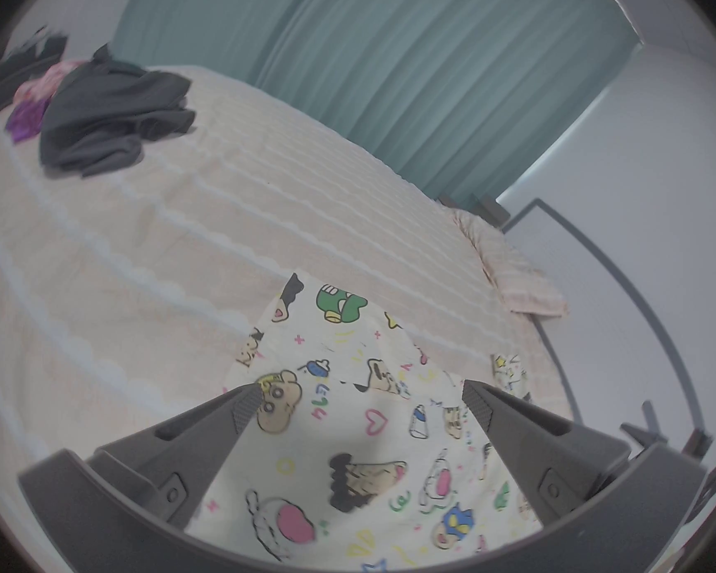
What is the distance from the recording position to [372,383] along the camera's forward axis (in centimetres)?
17.3

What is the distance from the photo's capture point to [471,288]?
0.524 metres

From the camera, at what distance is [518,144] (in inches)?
41.33

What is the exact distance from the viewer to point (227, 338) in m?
0.146

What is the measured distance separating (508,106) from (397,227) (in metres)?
1.332

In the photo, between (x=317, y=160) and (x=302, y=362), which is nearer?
(x=302, y=362)

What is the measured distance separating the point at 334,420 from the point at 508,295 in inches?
28.37

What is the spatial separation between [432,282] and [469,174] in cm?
128.8

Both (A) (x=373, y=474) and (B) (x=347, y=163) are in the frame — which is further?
(B) (x=347, y=163)

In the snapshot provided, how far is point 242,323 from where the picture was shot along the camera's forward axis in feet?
0.526

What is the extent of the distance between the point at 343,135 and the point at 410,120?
406 mm

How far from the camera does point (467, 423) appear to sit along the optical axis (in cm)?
22.3

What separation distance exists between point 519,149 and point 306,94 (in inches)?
55.73

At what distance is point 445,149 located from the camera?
1136 millimetres

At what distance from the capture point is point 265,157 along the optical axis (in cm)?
34.9

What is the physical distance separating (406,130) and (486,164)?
23.98 inches

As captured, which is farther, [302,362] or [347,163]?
[347,163]

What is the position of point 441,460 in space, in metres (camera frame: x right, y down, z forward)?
(0.080, 0.169, 0.164)

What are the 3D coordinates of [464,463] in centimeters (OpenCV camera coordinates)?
(11.7, 19.7, 18.1)

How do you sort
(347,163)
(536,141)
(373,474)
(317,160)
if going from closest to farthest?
(373,474)
(317,160)
(347,163)
(536,141)

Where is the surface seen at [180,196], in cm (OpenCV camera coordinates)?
(-20.4, -10.2, 19.1)

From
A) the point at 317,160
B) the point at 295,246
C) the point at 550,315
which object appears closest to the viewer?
the point at 295,246

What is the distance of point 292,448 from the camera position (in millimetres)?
123
